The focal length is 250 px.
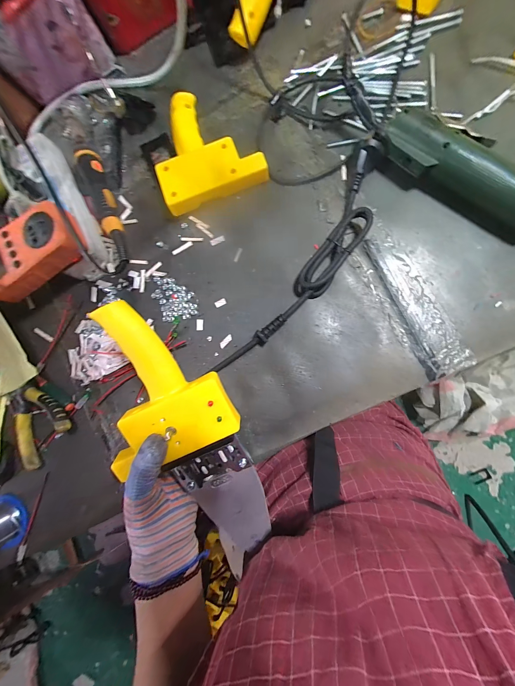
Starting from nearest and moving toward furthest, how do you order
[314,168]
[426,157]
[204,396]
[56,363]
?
[204,396], [426,157], [314,168], [56,363]

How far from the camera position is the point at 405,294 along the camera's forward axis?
280 millimetres

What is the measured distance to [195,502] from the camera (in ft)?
0.894

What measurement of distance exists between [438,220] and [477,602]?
32.5 centimetres

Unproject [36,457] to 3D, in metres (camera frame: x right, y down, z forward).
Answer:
(-0.281, 0.146, 0.323)

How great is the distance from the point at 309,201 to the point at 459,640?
1.232ft

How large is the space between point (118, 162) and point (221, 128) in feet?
0.497

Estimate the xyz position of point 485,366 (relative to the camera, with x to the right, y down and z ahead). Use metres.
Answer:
(0.783, 0.082, 0.874)

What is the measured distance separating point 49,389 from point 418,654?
0.429 m

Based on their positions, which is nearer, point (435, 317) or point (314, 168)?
point (435, 317)

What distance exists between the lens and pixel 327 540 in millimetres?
215

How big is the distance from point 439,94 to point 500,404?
3.200 ft

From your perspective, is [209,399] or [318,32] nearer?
[209,399]

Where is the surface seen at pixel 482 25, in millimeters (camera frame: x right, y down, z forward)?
(262, -370, 296)

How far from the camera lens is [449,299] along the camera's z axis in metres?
0.278

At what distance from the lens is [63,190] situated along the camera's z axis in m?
0.332

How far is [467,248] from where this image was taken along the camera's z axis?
10.94 inches

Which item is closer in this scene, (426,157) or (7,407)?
(426,157)

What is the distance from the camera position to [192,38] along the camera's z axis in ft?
1.152

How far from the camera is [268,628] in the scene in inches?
7.20

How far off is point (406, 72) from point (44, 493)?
70.4cm

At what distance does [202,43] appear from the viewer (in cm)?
35.6

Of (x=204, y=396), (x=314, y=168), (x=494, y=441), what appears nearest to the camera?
(x=204, y=396)
